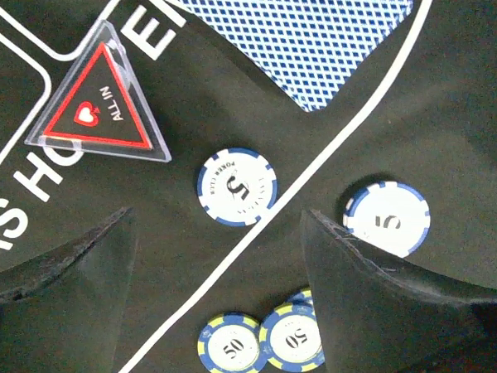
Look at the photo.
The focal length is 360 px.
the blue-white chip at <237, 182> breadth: 4.0 centimeters
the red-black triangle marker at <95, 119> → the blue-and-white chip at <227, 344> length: 13.7 centimeters
